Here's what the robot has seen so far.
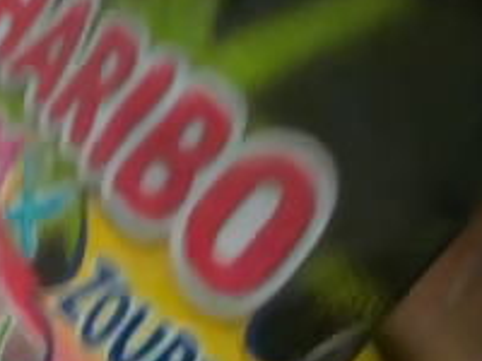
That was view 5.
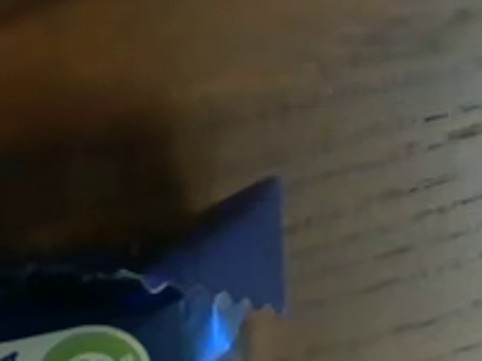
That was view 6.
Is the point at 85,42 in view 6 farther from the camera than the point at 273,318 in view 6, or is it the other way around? The point at 273,318 in view 6
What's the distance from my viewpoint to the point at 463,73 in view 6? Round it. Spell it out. Eight centimetres
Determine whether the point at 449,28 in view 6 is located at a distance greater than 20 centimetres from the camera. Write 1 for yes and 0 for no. 0
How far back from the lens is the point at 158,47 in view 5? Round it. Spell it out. Twelve centimetres
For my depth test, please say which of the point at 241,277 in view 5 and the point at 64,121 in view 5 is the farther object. The point at 64,121 in view 5
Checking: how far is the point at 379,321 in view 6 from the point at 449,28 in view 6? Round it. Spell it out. Three centimetres
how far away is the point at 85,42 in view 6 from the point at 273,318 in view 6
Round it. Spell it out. Four centimetres
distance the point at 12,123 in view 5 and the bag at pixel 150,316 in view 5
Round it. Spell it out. Five centimetres
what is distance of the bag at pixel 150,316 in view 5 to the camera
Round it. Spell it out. Eleven centimetres
